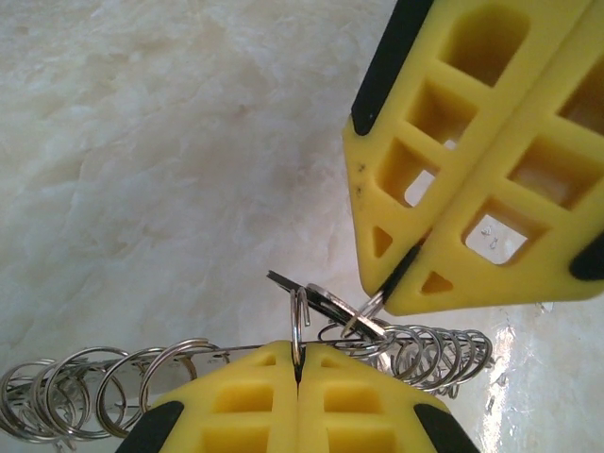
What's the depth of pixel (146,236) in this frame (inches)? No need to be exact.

10 inches.

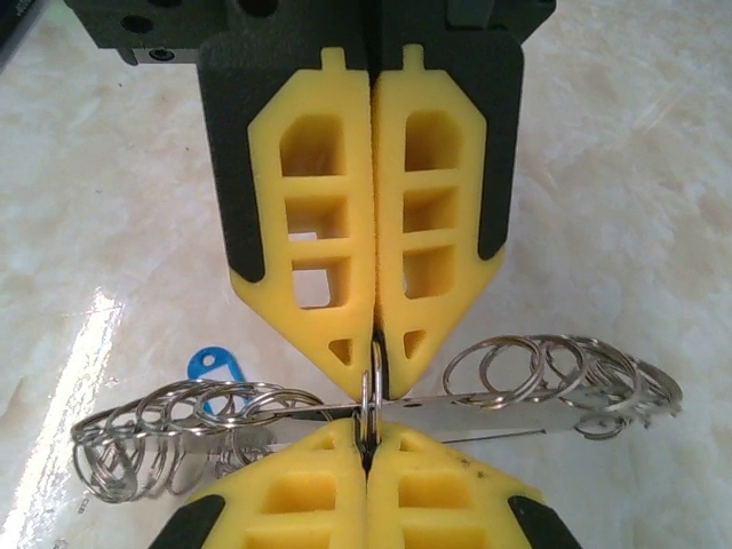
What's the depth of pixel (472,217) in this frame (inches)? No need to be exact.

3 inches.

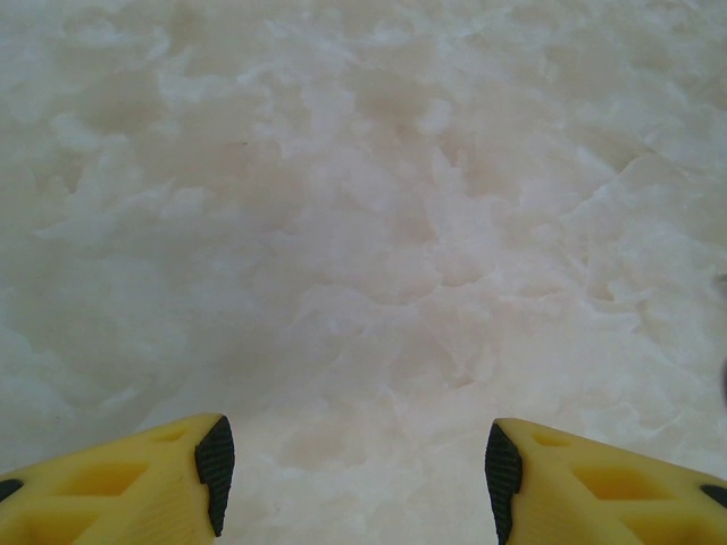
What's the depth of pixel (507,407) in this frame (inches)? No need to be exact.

8 inches.

